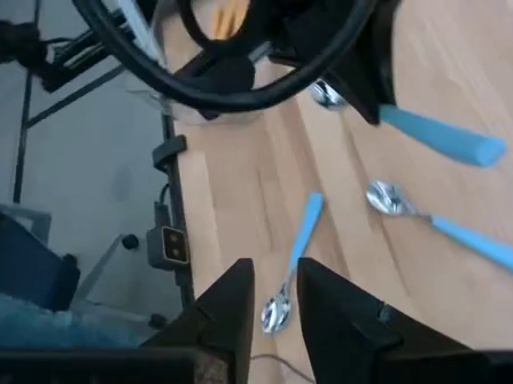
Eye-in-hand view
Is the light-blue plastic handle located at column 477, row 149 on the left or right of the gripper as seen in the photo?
right
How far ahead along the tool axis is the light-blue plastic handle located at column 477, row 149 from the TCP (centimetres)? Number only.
7
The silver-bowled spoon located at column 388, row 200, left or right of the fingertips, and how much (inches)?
5 right
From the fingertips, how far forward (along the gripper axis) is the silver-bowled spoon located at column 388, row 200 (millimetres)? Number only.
254
